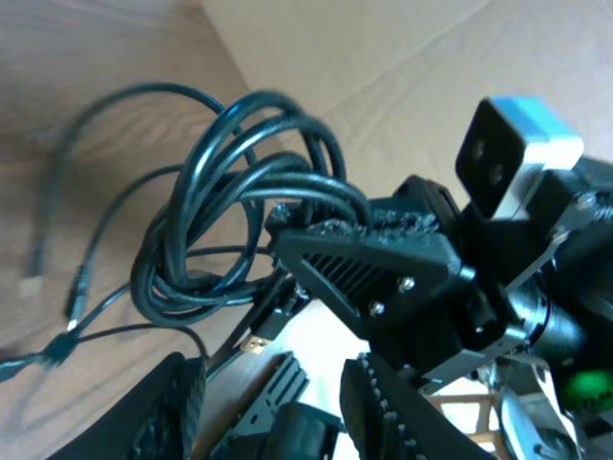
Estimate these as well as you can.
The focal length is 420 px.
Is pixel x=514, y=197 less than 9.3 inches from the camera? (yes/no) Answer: yes
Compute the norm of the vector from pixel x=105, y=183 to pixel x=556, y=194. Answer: 20.3 inches
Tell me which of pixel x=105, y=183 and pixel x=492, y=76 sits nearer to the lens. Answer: pixel x=105, y=183
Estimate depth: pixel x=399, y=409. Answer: 2.8 inches
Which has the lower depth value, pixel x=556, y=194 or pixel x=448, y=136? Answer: pixel x=556, y=194
